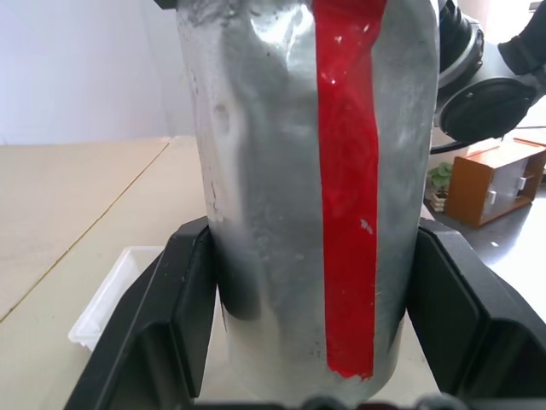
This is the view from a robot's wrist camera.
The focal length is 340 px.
Q1. What depth does the camera see the jar near (x=306, y=187) at? Round it.
A1. 6cm.

Q2. Has the surface at (x=242, y=168) got more than 8cm of space between it and the camera? Write 1 for yes and 0 for no.
A2. 0

Q3. I want to know how far the surface at (x=226, y=157) is from the camera. Round it.
A3. 6cm.

Q4. Which lies at a shorter distance from the camera: the surface at (x=213, y=285) or the surface at (x=413, y=114)?
A4. The surface at (x=413, y=114).

Q5. Compute the depth of the surface at (x=374, y=246) in camera coordinates. Round it.
A5. 7cm.

